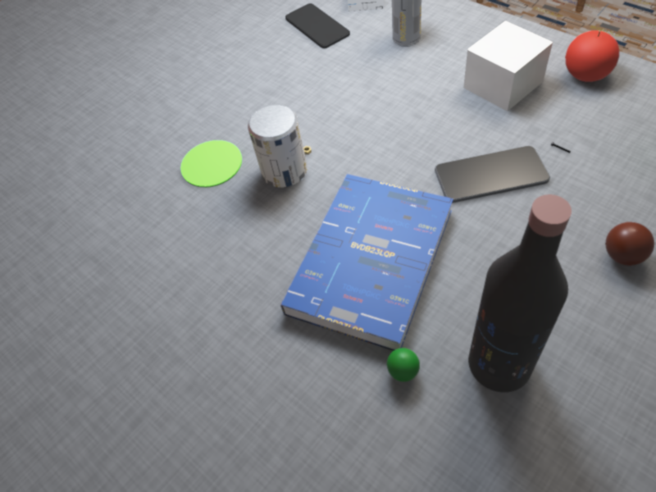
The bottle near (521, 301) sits 51.9 cm from the camera.
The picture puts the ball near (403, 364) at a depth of 67.1 cm.
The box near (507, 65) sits 89.1 cm from the camera.
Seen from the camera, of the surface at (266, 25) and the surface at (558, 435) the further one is the surface at (266, 25).
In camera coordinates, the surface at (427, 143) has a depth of 92.2 cm.
